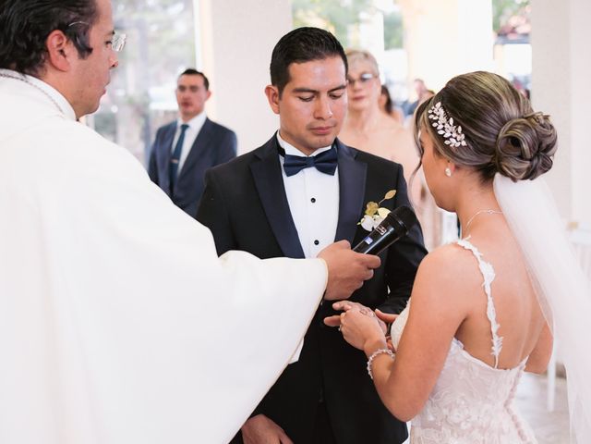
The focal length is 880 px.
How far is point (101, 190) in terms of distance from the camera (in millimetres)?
2027

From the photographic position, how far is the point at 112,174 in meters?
2.06

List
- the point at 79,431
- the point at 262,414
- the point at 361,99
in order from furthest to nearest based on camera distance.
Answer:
the point at 361,99 > the point at 262,414 > the point at 79,431

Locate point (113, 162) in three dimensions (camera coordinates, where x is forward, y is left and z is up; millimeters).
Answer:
(2080, 431, 141)

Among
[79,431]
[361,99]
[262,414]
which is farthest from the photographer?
[361,99]

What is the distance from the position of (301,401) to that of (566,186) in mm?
3887

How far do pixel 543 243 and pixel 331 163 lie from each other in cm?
76

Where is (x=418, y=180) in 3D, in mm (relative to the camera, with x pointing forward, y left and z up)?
(6402, -896, 299)

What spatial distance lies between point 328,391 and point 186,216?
2.55 ft

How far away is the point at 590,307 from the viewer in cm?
238

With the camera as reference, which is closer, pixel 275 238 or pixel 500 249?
pixel 500 249

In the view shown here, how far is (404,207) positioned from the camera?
2.37 metres

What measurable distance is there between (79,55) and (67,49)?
1.3 inches

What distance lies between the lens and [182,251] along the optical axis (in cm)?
207

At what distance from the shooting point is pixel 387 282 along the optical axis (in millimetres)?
2818

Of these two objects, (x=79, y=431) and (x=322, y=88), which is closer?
(x=79, y=431)

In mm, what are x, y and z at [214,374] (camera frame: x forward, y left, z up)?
(2096, 192, -362)

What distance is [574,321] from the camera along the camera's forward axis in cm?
235

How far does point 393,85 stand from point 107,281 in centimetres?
1184

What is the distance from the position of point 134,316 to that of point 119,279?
92 millimetres

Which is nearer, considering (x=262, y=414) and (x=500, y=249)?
(x=500, y=249)

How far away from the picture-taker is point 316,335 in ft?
8.75

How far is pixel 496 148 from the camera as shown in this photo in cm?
220
